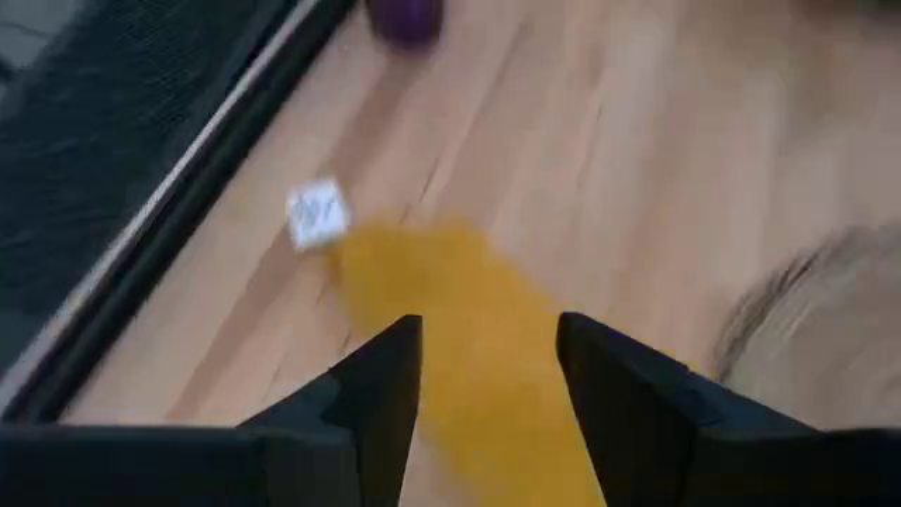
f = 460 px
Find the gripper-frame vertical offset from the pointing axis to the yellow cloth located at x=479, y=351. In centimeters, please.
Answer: 9.2 cm down.
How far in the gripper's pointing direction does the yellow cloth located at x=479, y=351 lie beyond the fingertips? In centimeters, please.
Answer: 14.4 cm.
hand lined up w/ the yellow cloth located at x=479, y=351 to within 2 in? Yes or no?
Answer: No.
